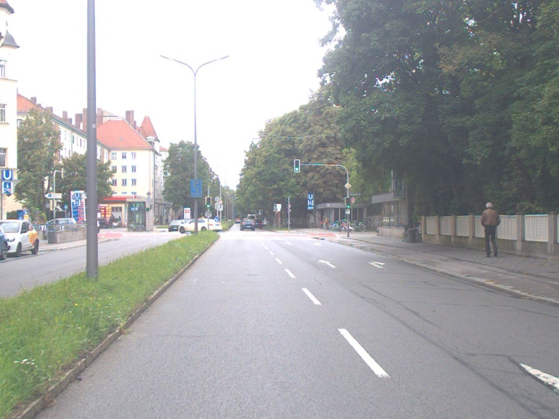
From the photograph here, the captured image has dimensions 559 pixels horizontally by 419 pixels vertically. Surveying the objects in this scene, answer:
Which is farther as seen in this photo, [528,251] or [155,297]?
[528,251]

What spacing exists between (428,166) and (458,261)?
14.3 meters

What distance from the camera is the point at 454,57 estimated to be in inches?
981

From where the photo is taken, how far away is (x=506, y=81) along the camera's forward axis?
87.8ft

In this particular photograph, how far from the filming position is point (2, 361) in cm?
565

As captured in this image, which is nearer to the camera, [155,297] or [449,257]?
[155,297]

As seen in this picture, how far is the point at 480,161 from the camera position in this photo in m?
27.1

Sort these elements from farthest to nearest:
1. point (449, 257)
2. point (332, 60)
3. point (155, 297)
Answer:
point (332, 60) > point (449, 257) > point (155, 297)

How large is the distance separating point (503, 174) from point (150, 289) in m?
20.8

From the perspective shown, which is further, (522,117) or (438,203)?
(438,203)

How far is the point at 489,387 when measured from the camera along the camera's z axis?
660cm

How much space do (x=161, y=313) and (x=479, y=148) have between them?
18734 millimetres

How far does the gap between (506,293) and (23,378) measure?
13.2 metres

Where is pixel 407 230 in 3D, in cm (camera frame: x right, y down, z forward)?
(761, 121, 4303)

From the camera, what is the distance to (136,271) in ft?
48.7

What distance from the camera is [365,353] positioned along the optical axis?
818 centimetres

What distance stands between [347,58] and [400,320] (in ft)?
70.6

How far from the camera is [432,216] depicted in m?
39.8

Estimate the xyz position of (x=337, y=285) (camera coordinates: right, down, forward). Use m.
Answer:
(1.33, 1.67, 16.56)

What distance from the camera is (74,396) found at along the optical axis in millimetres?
6050

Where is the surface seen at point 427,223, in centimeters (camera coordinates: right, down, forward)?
(831, 76, 4076)

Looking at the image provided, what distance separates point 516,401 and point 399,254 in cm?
2505

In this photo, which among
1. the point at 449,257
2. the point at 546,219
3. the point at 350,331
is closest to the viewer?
the point at 350,331
